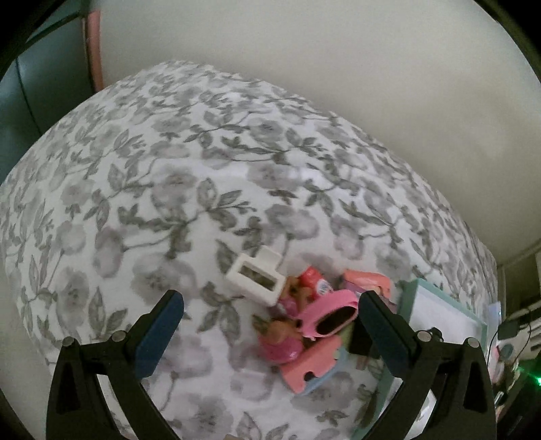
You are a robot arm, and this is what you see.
- the point at 142,308 observed depth: 17.5 cm
- the point at 289,167 distance from the point at 269,183: 3.7 cm
- nearer the camera, the point at 289,167 or the point at 390,95: the point at 289,167
- less depth (the point at 391,167 vs the point at 269,183): the point at 269,183
